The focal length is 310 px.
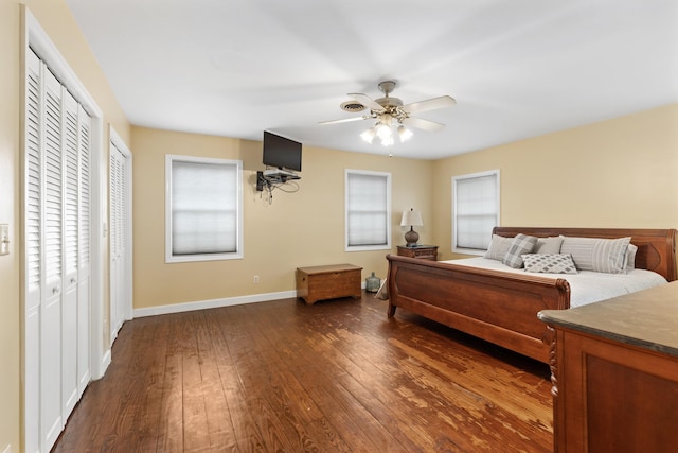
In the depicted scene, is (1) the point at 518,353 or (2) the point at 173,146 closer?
(1) the point at 518,353

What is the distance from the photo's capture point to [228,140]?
4.59 m

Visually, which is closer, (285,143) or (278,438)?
(278,438)

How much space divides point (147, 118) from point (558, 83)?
434 cm

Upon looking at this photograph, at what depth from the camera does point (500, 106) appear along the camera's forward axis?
340 cm

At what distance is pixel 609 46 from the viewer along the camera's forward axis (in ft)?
7.34

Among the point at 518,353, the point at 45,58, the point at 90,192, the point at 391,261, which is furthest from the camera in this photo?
the point at 391,261

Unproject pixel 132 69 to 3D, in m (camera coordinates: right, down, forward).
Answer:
(-1.68, -1.28, 2.56)

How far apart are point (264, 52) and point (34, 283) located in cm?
198

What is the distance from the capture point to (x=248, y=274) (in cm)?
475

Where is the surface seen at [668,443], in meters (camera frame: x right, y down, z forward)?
(0.98, 0.65, 0.94)

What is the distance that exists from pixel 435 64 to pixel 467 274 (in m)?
1.95

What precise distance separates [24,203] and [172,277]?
317 cm

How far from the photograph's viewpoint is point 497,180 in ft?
16.9

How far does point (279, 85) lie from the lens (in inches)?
113

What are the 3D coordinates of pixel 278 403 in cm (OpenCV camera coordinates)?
(-42, 122, 217)

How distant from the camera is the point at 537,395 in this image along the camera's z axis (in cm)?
225

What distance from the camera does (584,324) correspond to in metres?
1.10

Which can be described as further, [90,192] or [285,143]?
[285,143]

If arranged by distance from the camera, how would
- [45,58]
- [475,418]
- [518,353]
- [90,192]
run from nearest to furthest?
[45,58] < [475,418] < [90,192] < [518,353]

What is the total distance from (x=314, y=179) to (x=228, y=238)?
1651 millimetres

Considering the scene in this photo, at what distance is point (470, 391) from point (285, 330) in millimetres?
2047

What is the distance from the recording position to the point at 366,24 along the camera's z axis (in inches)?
78.9
